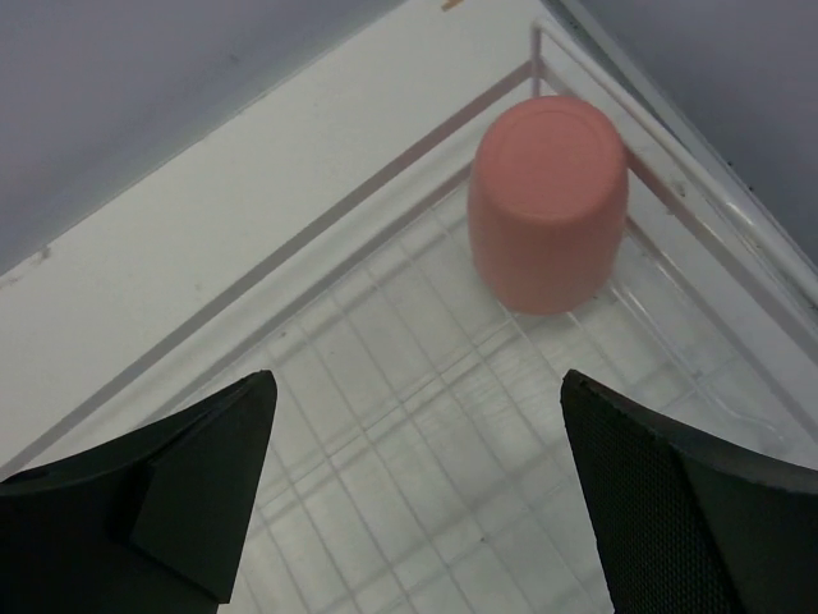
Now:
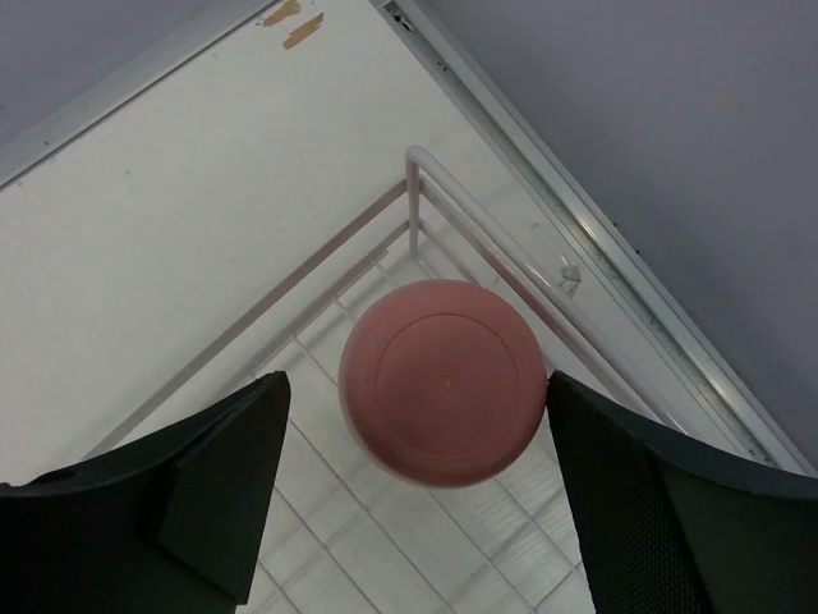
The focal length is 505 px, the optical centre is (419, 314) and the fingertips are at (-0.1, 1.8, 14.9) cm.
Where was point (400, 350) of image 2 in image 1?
[510, 150]
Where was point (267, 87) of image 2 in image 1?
[428, 40]
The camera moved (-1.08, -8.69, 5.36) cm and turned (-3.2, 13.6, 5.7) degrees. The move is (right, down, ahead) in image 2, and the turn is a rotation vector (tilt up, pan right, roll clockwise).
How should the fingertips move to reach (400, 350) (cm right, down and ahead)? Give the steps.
In image 1: (510, 150)
Lens distortion: small
With the camera's turn undone = (510, 150) rotated by (3.2, -13.6, -5.7) degrees = (372, 118)
Parallax in y = 118 - 350 = -232 px
Pixels from centre = 118 - 314 = -196 px
Depth = (focal length · move down - pixels from centre · move ahead) / parallax = (505 · (-8.69) - (-196) · 5.36) / (-232) = (-4388.45 - (-1050.56)) / (-232) = -3337.89 / (-232) = 14.4 cm
Right of the camera = (x - centre x) · depth / focal length = (400 - 419) · 14.4 / 505 = -0.5 cm
Down from the camera = (y - centre y) · depth / focal length = (350 - 314) · 14.4 / 505 = 1.0 cm
From the fingertips = (right, down, depth) - fingertips = (-0.5, 1.0, 14.4) - (-0.1, 1.8, 14.9) = (-0.4, -0.8, -0.5) cm
Between the fingers? yes
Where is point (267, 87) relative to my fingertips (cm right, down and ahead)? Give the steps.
In image 1: (428, 40)
Lens distortion: small
With the camera's turn undone = (428, 40) rotated by (3.2, -13.6, -5.7) degrees = (274, -1)
Parallax in y = -1 - 87 = -88 px
Pixels from centre = -1 - 314 = -315 px
Depth = (focal length · move down - pixels from centre · move ahead) / parallax = (505 · (-8.69) - (-315) · 5.36) / (-88) = (-4388.45 - (-1688.4)) / (-88) = -2700.05 / (-88) = 30.7 cm
Right of the camera ≈ -9.3 cm
Down from the camera ≈ -14.0 cm
From the fingertips = (right, down, depth) - fingertips = (-9.3, -14.0, 30.7) - (-0.1, 1.8, 14.9) = (-9.2, -15.8, 15.8) cm
Between the fingers? no
